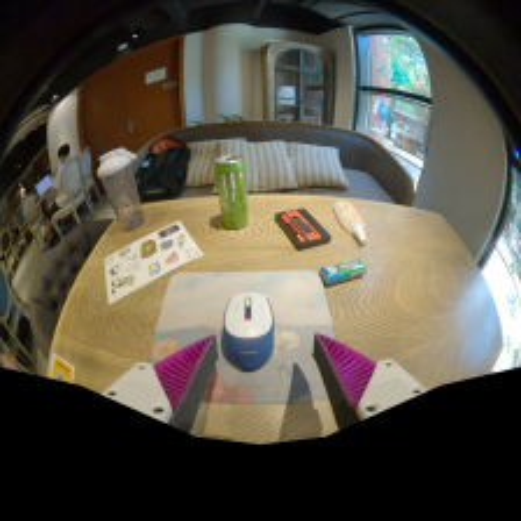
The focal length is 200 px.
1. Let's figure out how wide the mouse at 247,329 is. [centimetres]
It measures about 5.9 centimetres.
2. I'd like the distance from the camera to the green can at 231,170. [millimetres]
The green can at 231,170 sits about 346 millimetres away.
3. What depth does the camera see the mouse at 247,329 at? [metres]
It's about 0.233 metres away.
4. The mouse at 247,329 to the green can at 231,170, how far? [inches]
It comes to 10.7 inches.
